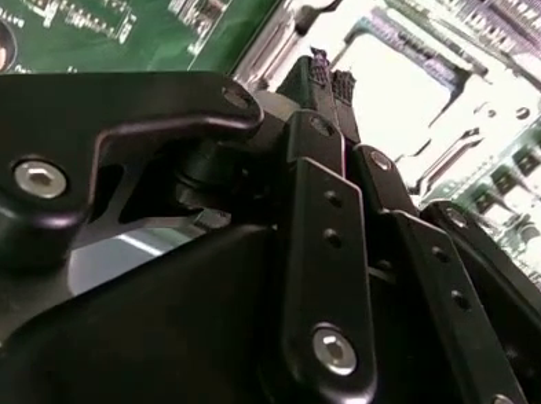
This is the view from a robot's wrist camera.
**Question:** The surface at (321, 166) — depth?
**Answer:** That's 107 millimetres.

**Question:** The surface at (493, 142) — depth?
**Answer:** That's 191 millimetres.

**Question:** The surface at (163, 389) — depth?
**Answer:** That's 63 millimetres.

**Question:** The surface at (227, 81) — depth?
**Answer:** That's 123 millimetres.

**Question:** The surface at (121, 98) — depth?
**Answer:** That's 99 millimetres.

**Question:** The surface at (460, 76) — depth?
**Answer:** That's 173 millimetres.

